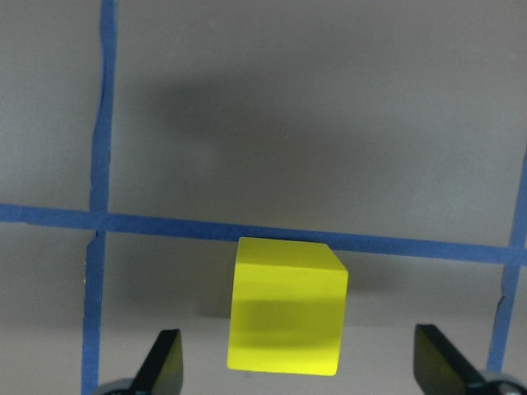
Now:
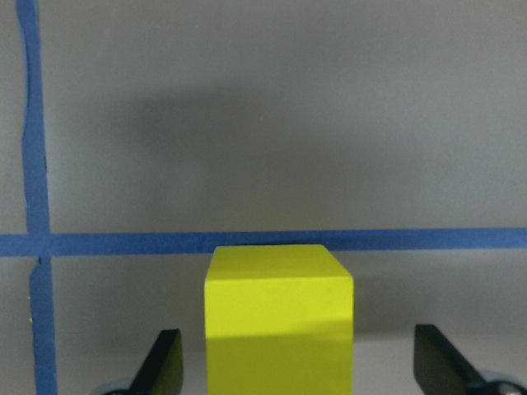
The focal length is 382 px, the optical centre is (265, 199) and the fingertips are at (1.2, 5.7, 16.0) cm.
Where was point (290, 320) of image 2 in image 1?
[297, 299]
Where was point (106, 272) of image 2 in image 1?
[149, 249]
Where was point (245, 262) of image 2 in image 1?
[265, 252]
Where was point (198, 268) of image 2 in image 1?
[224, 254]
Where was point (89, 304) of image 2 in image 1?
[132, 273]
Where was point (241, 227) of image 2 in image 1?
[261, 222]
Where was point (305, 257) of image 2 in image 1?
[312, 253]
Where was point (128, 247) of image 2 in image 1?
[168, 230]
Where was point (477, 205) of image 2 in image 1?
[457, 224]
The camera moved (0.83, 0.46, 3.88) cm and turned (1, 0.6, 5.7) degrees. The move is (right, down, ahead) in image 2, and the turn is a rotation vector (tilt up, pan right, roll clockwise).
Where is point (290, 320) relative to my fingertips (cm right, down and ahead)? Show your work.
Same point in image 1: (297, 299)
Lens distortion: small
Corrected for the turn = (297, 299) rotated by (-1, -0.6, -5.7) degrees = (303, 303)
Parallax in y = 303 - 320 = -17 px
Pixels from centre = 303 - 199 = 104 px
Depth = (focal length · move down - pixels from centre · move ahead) / parallax = (382 · 0.46 - 104 · 3.88) / (-17) = (175.72 - 403.52) / (-17) = -227.8 / (-17) = 13.4 cm
Right of the camera = (x - centre x) · depth / focal length = (290 - 265) · 13.4 / 382 = 0.9 cm
Down from the camera = (y - centre y) · depth / focal length = (320 - 199) · 13.4 / 382 = 4.2 cm
From the fingertips = (right, down, depth) - fingertips = (0.9, 4.2, 13.4) - (1.2, 5.7, 16.0) = (-0.3, -1.5, -2.6) cm
Between the fingers? maybe
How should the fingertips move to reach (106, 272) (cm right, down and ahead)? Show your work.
Same point in image 1: (149, 249)
Lens distortion: small
Corrected for the turn = (149, 249) rotated by (-1, -0.6, -5.7) degrees = (150, 268)
Parallax in x = 150 - 106 = 44 px
Pixels from centre = 150 - 265 = -115 px
Depth = (focal length · move right - pixels from centre · move ahead) / parallax = (382 · 0.83 - (-115) · 3.88) / 44 = (317.06 - (-446.2)) / 44 = 763.26 / 44 = 17.3 cm
Right of the camera = (x - centre x) · depth / focal length = (106 - 265) · 17.3 / 382 = -7.2 cm
Down from the camera = (y - centre y) · depth / focal length = (272 - 199) · 17.3 / 382 = 3.3 cm
From the fingertips = (right, down, depth) - fingertips = (-7.2, 3.3, 17.3) - (1.2, 5.7, 16.0) = (-8.4, -2.4, 1.3) cm
Between the fingers? no
